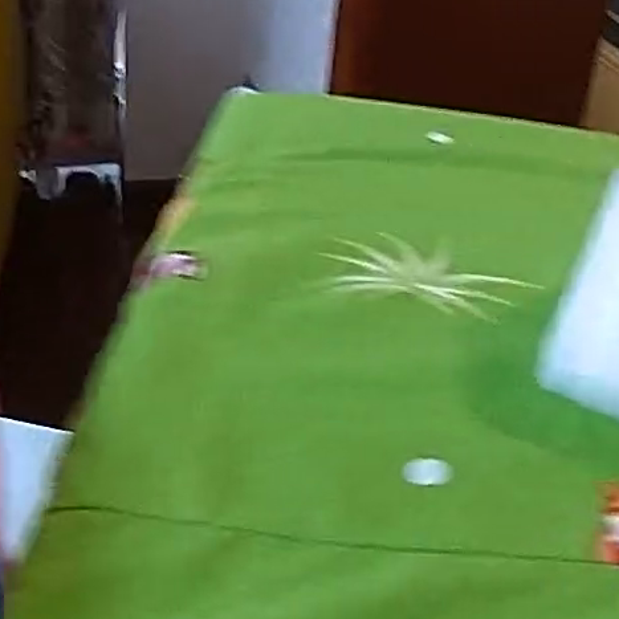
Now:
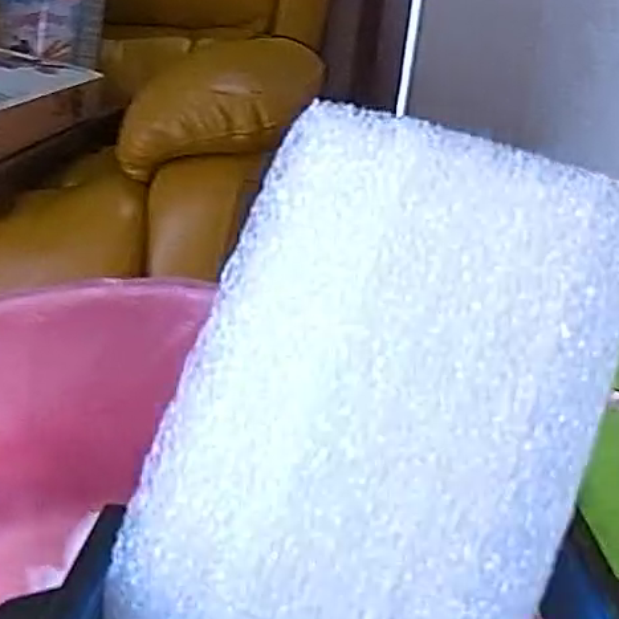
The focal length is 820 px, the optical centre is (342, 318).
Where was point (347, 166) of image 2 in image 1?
moved
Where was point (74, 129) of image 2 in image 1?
out of view
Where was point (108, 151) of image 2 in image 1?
out of view
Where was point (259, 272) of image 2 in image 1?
moved
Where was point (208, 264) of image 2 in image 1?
out of view
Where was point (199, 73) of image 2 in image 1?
out of view
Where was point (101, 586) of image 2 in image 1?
on the gripper
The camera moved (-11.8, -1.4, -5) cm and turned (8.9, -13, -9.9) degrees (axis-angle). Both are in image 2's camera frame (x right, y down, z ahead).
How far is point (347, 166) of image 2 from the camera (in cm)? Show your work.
Match in image 1: it moved, so can't triangulate
Depth ≈ 10.6 cm
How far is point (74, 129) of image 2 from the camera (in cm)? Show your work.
Match in image 1: out of view, so can't triangulate
Depth ≈ 116.0 cm
